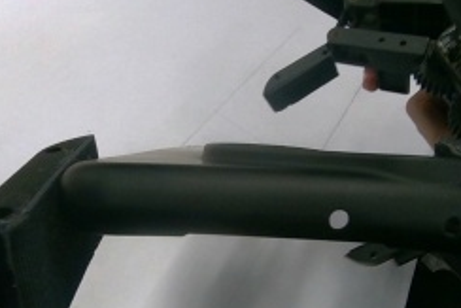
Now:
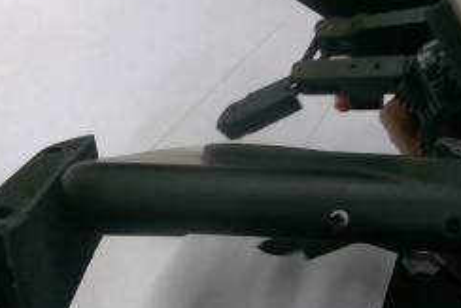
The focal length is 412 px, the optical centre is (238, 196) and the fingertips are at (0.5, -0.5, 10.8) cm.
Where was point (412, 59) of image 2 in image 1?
[434, 44]
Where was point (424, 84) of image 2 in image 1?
[447, 65]
